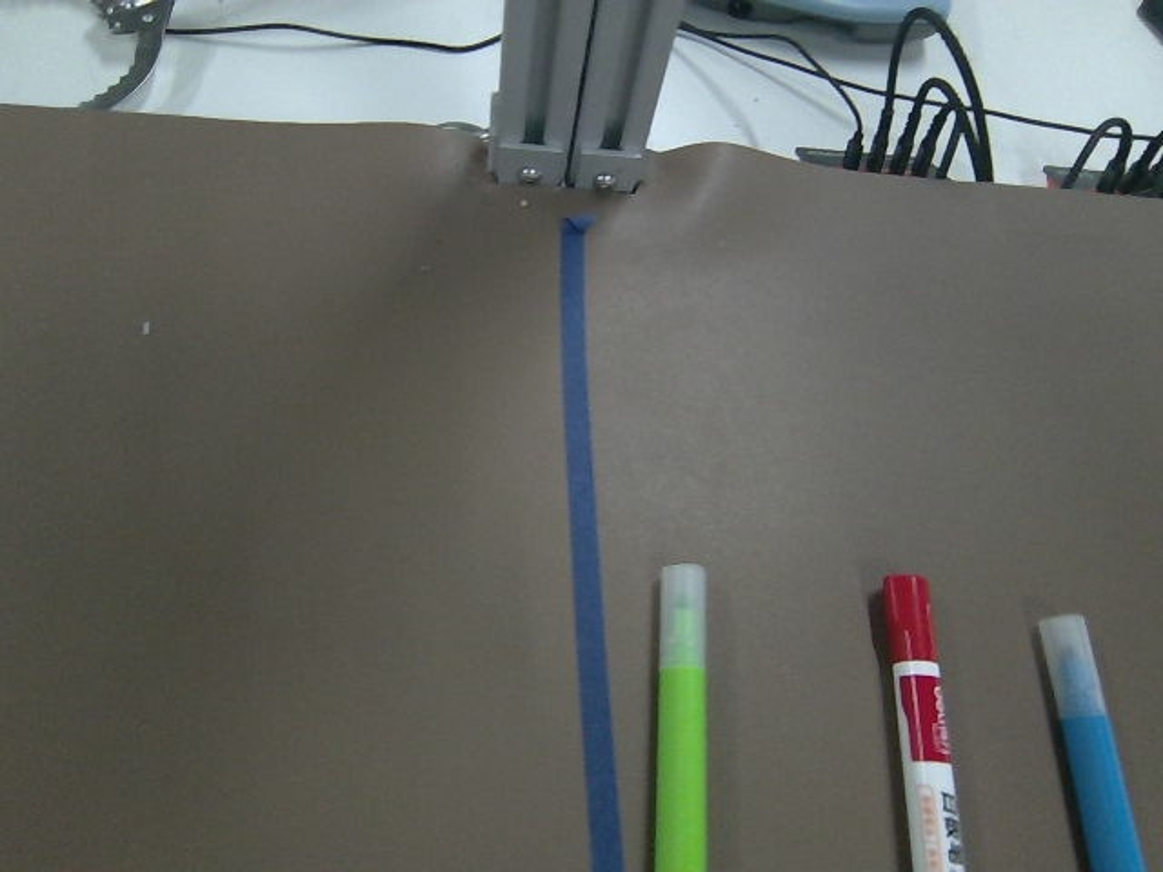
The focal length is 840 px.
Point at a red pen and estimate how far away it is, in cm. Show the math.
Position in the image: (927, 762)
Opposite edges: (899, 726), (946, 721)
Apparent span = sqrt((946 - 899)^2 + (726 - 721)^2) = 47 px
Real span ≈ 1.5 cm
Depth = focal length * real span / apparent span = 840 * 1.5 / 47 = 26.8 cm
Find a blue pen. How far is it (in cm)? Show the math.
Position in the image: (1096, 772)
Opposite edges: (1066, 751), (1112, 740)
Apparent span = sqrt((1112 - 1066)^2 + (751 - 740)^2) = 47 px
Real span ≈ 1.5 cm
Depth = focal length * real span / apparent span = 840 * 1.5 / 47 = 26.8 cm
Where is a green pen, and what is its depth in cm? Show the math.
Position in the image: (680, 794)
Opposite edges: (658, 717), (705, 717)
Apparent span = 705 - 658 = 47 px
Real span ≈ 1.5 cm
Depth = focal length * real span / apparent span = 840 * 1.5 / 47 = 26.8 cm
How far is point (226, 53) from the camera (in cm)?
52.7
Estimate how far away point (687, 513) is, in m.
0.314
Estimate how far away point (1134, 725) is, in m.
0.301
